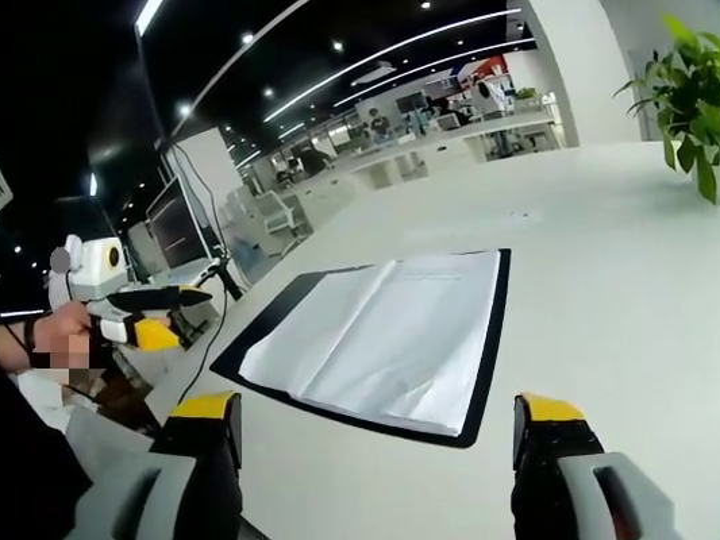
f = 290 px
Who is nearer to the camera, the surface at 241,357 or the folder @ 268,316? surface at 241,357
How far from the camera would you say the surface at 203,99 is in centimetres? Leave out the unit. 329.3
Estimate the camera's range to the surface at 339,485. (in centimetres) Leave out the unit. 19.9
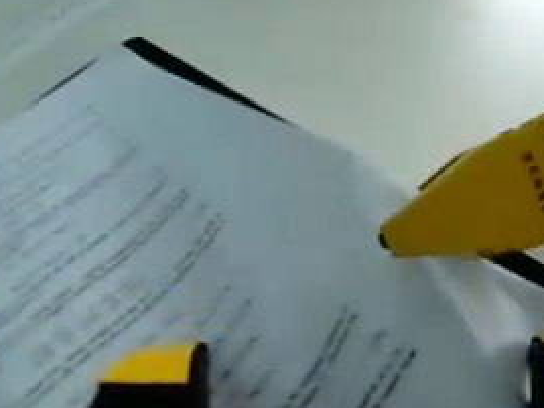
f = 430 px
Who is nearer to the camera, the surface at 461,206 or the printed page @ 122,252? surface at 461,206
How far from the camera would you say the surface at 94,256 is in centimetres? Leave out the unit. 16.2
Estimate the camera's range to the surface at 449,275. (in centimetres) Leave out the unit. 13.3
